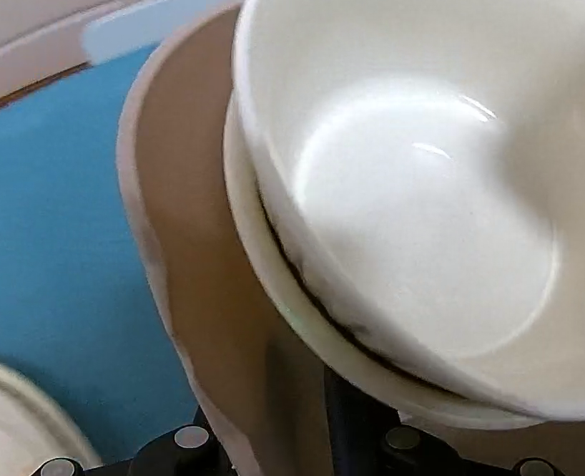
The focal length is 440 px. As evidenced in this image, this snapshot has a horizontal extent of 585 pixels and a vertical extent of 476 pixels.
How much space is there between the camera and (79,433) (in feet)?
0.59

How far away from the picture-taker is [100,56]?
283 millimetres

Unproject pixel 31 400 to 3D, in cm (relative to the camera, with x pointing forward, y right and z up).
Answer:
(17.8, -12.9, -7.8)

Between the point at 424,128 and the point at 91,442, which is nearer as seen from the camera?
the point at 424,128

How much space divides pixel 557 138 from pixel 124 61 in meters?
0.28

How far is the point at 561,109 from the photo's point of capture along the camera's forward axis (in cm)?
12.4

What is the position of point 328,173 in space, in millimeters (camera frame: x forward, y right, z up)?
(135, 11, 20)

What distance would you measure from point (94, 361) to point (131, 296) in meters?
0.04

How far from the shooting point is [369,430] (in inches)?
3.17

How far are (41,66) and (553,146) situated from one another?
1.28 m

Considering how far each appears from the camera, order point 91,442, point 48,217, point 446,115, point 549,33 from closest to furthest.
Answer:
point 549,33, point 446,115, point 91,442, point 48,217

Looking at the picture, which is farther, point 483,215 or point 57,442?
point 57,442

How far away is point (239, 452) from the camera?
0.07 meters

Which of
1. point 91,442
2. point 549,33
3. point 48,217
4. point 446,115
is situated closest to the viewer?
point 549,33

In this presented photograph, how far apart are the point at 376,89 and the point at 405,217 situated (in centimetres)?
4.4

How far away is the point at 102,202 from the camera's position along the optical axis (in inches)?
9.44

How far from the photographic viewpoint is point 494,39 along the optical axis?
121 millimetres

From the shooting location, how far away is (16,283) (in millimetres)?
218

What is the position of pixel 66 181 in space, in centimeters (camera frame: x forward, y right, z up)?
(24.5, -13.9, 3.6)

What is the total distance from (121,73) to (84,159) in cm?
7.3

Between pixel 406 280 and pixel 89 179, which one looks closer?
pixel 406 280

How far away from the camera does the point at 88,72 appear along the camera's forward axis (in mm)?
281

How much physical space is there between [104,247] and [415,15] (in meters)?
0.19
